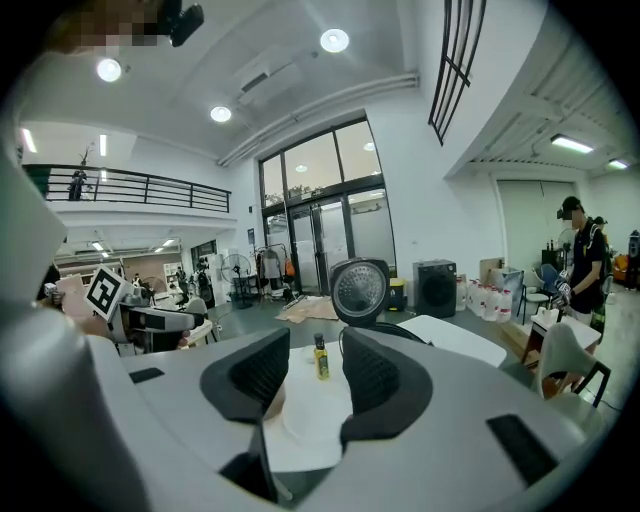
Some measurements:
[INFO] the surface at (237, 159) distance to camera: 409cm.
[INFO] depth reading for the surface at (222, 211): 429cm.
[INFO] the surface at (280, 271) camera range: 403cm.
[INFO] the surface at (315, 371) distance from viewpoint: 56cm.
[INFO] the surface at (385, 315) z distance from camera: 236cm.
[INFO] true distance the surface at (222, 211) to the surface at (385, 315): 522cm.
